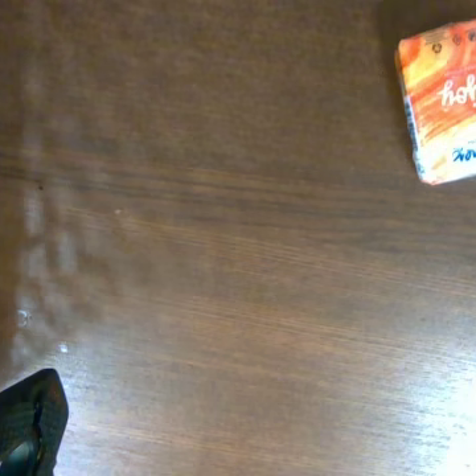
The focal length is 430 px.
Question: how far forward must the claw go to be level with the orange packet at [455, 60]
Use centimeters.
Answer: The forward distance from the fingertips along the gripper's axis to the orange packet at [455, 60] is 15.8 cm.

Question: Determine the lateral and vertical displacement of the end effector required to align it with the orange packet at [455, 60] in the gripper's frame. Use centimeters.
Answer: In the tool frame, pointing the fingers straight at the orange packet at [455, 60] calls for a shift of 8.7 cm right and 5.9 cm up.

